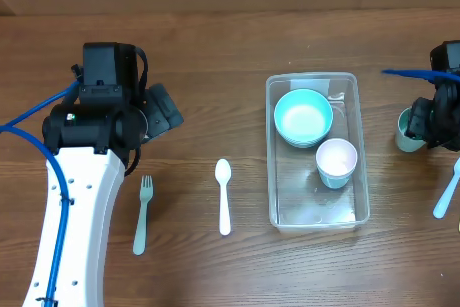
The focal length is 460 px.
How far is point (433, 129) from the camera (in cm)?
77.1
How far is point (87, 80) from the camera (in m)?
0.523
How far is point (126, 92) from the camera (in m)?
0.548
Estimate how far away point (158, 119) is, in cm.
65.8
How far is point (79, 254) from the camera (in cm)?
41.5
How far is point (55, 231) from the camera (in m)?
0.422
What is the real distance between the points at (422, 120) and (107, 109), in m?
0.527
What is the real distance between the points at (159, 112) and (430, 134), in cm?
45.2
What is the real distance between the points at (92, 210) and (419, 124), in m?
0.558
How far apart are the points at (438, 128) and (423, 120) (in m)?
0.050
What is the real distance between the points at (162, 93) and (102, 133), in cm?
22.9
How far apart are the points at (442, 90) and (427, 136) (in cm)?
16.0
